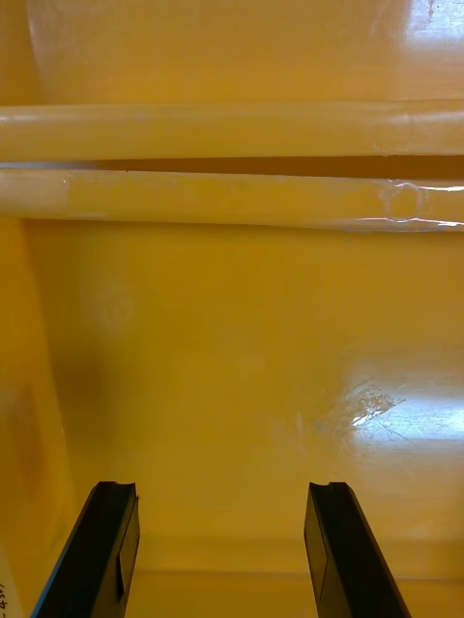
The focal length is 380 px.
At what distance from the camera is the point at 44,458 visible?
214 mm

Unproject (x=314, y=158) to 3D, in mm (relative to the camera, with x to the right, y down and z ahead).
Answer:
(28, -46, 118)

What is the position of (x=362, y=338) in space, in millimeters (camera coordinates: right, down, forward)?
(75, 16, 205)

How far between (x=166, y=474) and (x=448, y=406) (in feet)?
0.582

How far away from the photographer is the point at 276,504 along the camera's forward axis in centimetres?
25.5

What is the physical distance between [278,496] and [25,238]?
21.8 centimetres

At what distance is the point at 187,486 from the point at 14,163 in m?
0.214

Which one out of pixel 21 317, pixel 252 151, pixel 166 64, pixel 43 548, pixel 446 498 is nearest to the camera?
pixel 252 151

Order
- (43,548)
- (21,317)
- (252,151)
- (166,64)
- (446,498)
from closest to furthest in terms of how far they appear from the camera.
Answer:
1. (252,151)
2. (166,64)
3. (21,317)
4. (43,548)
5. (446,498)

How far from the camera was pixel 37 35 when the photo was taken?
15.3 cm

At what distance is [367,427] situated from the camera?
0.228 m

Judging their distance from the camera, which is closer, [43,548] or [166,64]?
[166,64]

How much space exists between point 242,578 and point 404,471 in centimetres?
14.4

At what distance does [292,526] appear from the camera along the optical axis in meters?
0.263

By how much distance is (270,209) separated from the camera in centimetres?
11.8

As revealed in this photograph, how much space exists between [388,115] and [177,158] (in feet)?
0.206

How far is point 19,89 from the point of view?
0.160m

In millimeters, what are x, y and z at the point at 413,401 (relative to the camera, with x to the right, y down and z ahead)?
(110, 54, 220)

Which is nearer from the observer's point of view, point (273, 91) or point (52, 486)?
point (273, 91)

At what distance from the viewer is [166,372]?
0.707ft

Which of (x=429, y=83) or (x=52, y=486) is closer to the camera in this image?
(x=429, y=83)

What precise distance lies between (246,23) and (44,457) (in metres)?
0.235

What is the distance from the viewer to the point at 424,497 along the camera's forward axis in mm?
250
